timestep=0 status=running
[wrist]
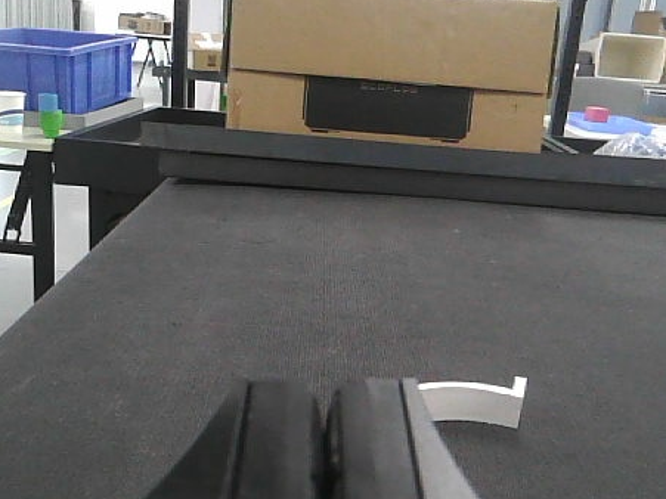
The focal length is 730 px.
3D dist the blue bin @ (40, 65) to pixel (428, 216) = 975 millimeters
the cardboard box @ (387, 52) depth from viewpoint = 1000 millimeters
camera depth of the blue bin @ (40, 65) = 1491 millimeters
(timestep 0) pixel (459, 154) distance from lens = 1018 millimeters
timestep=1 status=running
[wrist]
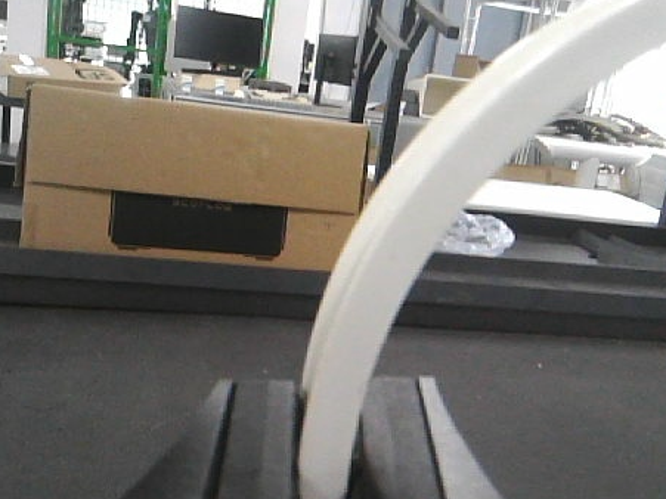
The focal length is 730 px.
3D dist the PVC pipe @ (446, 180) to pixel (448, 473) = 34 millimeters
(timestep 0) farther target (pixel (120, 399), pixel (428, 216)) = pixel (428, 216)
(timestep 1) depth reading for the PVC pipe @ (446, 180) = 86 millimeters
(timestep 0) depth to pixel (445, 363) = 544 millimeters
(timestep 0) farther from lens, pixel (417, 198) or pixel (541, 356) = pixel (417, 198)
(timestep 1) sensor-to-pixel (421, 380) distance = 104 millimeters
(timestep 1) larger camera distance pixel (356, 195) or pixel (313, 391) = pixel (356, 195)
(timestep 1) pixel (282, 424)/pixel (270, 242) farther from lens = pixel (270, 242)
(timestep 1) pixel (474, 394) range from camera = 911 millimeters
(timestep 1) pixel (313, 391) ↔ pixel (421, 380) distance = 21 millimeters
